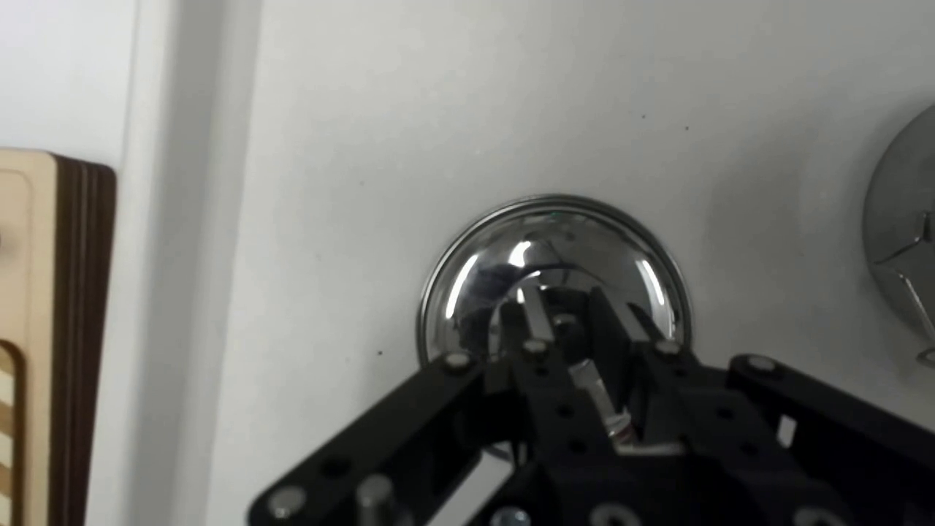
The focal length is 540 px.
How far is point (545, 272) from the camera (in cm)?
18.1
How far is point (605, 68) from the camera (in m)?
0.180
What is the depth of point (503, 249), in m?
0.181
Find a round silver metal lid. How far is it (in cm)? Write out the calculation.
Pixel: (553, 239)
Opposite edges: (426, 283), (675, 265)
Span in pixels = √((675 - 426)² + (283 - 265)²) = 250 px
Real span ≈ 8.4 cm
Depth = focal length · real span / span in pixels = 540 · 8.4 / 250 = 18.1 cm
